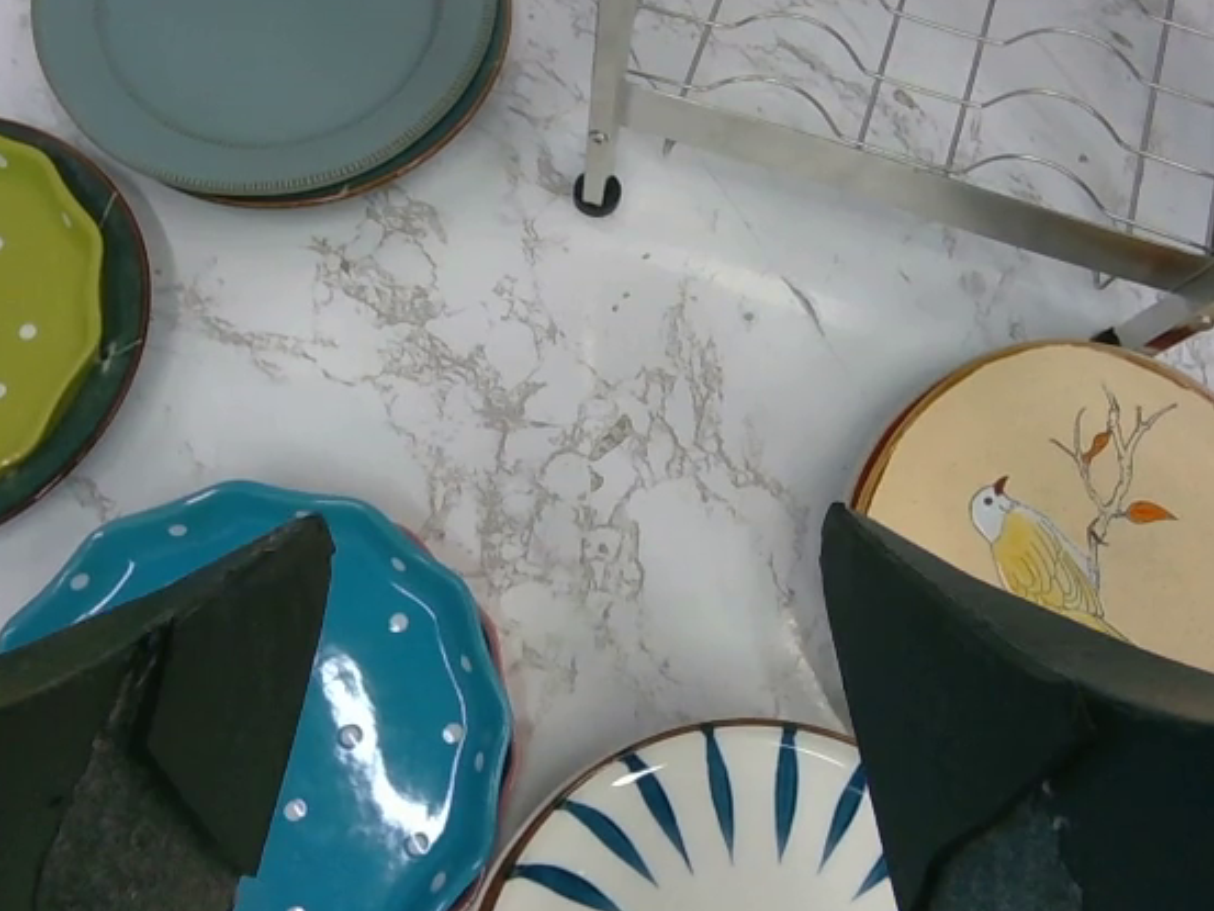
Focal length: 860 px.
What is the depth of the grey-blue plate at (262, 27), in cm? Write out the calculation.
Real span ≈ 22.1 cm
Opposite edges: (36, 50), (506, 50)
Span in the image = 506 − 36 = 470 px
Depth = focal length × real span / span in the image = 860 × 22.1 / 470 = 40.4 cm
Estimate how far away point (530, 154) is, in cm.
43.4
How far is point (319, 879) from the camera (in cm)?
32.3
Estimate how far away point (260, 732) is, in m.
0.12
